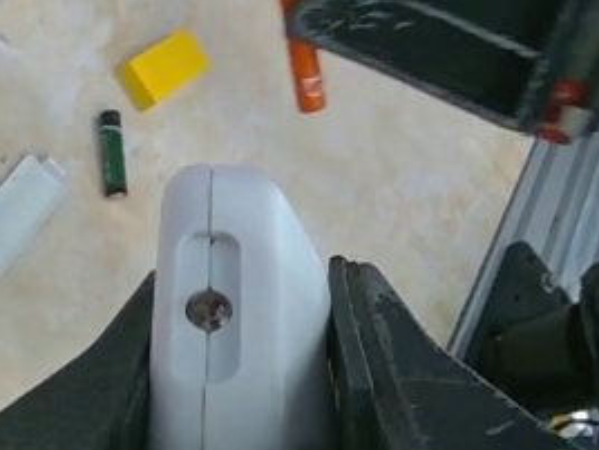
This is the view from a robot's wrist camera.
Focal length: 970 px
[request] Compute the depth of point (267, 444) in camera coordinates.
[reply] 0.103 meters
[request] Determine the distance from point (470, 430) to point (562, 319).
[reply] 0.498 meters
[request] Please tell me whether point (170, 198) or point (593, 316) is farther from the camera.
[reply] point (593, 316)
[request] ok so point (470, 430) and point (562, 319), which one is further away from the camera in this shot
[reply] point (562, 319)
[request] dist point (267, 444) to point (486, 428)?
[reply] 0.023 meters
[request] Tell me the distance from the viewpoint to point (378, 283).
[reply] 0.144 meters
